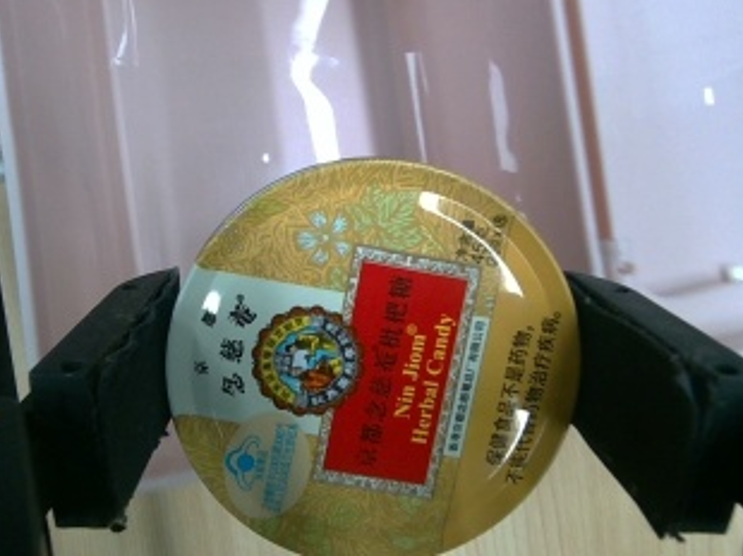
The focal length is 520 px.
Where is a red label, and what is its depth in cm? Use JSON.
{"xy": [408, 310], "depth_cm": 8.2}
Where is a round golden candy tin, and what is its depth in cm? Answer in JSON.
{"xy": [375, 336], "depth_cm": 8.2}
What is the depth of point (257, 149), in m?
0.263
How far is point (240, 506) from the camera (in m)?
0.085
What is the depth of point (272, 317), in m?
0.082
